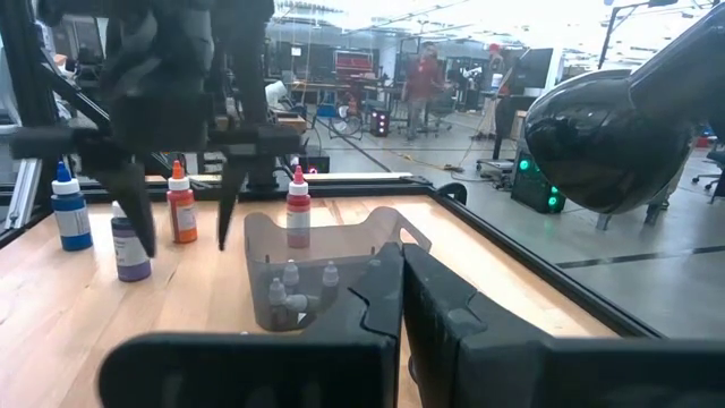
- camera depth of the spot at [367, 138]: 4619 mm.
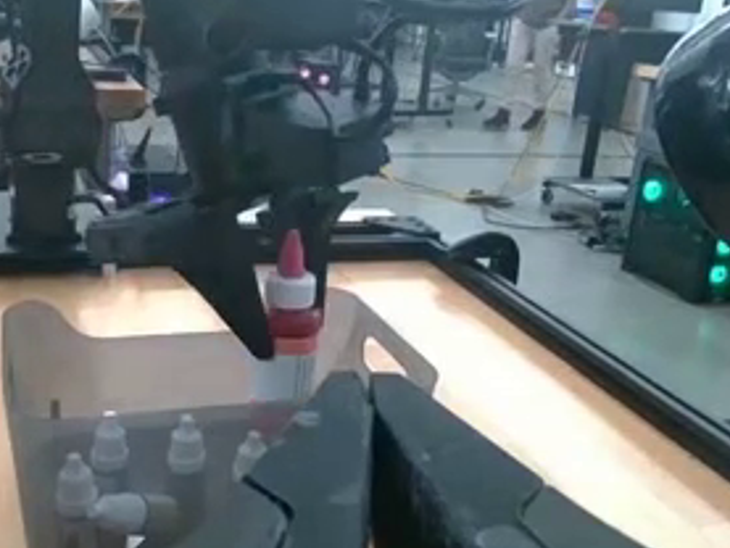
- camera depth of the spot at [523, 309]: 721 mm.
